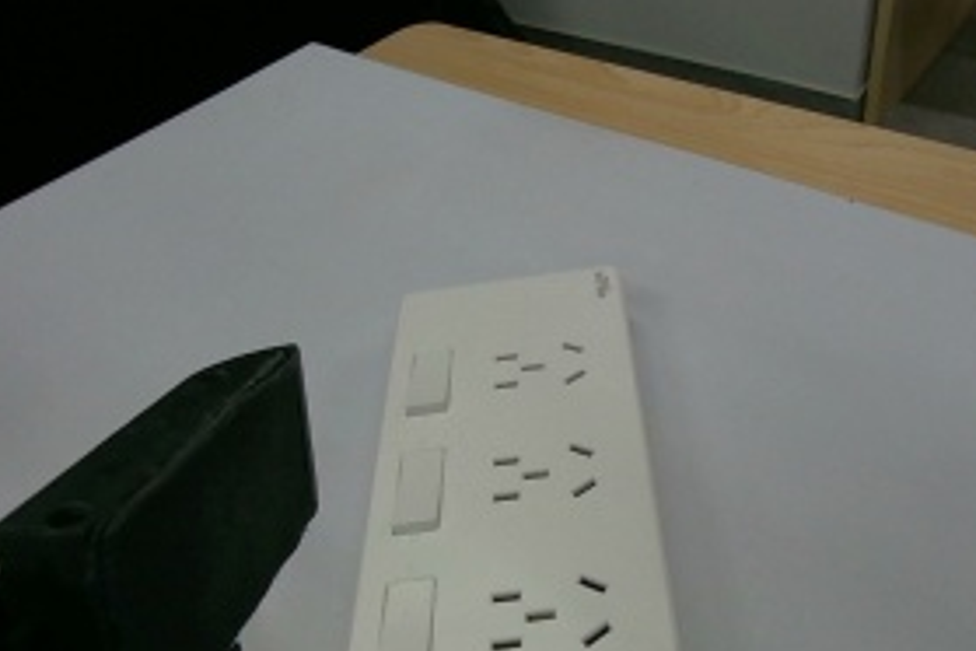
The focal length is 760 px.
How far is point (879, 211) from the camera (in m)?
0.337
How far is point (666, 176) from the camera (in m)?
0.376
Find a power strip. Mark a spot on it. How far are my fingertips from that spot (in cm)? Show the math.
Where the fingertips would meet: at (653, 365), depth ≈ 11.2 cm
Power strip: at (515, 631), depth ≈ 19.3 cm
Ahead = object depth - fingertip depth = 19.3 - 11.2 = 8.1 cm
Right of the fingertips ≈ -2.9 cm
Down from the fingertips ≈ 7.2 cm
Straight-line distance = √(ahead² + right² + down²) = √(8.1² + (-2.9)² + 7.2²) = 11.2 cm
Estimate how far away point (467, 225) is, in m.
0.365
